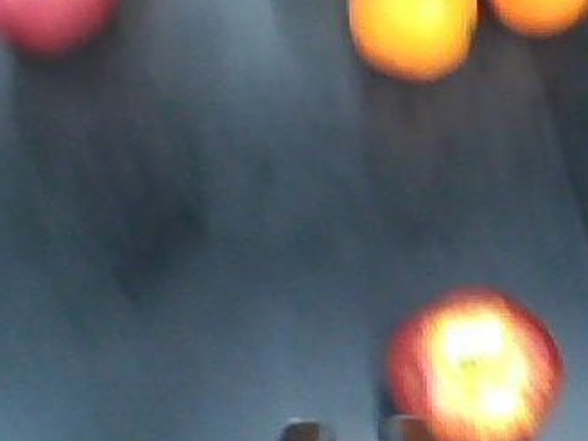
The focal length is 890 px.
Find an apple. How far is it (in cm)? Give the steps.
Pixel: (472, 363)
Edge pixels: (414, 316), (540, 428)
Size in pixels = sqrt((540 - 414)**2 + (428 - 316)**2) = 169 px
Actual size ~ 7.1 cm
Distance = focal length * actual size / size in pixels = 890 * 7.1 / 169 = 37.4 cm
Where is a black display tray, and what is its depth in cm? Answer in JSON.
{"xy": [169, 233], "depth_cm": 49.1}
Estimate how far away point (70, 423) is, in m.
0.442
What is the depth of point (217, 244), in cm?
48.7
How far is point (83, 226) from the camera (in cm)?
49.5
